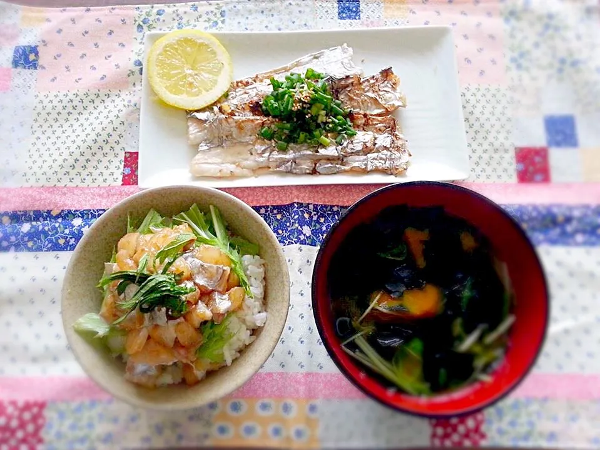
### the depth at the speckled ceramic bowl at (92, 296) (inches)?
16.1

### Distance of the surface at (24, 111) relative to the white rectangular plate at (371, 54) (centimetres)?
22.9

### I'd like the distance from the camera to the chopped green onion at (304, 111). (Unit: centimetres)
47.7

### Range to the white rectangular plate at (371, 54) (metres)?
0.506

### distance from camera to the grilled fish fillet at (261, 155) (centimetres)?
47.6

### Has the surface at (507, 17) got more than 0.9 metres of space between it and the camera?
No

